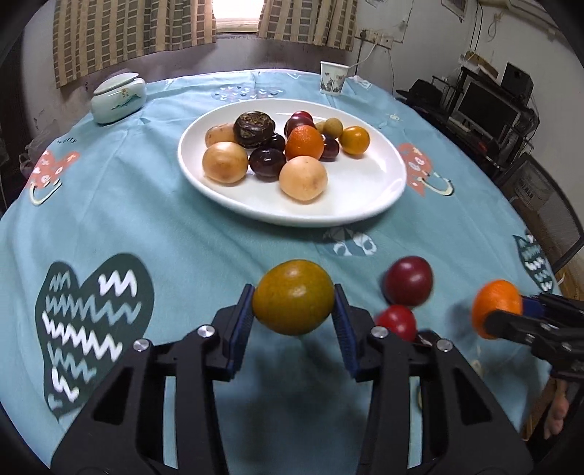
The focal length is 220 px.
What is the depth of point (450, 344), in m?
0.06
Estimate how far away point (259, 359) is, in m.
0.12
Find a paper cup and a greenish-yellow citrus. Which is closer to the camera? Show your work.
Paper cup: pixel (332, 78), depth ≈ 43.6 cm
Greenish-yellow citrus: pixel (294, 301), depth ≈ 9.5 cm
Depths: 9.5 < 43.6
Closer: greenish-yellow citrus
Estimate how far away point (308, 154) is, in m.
0.21
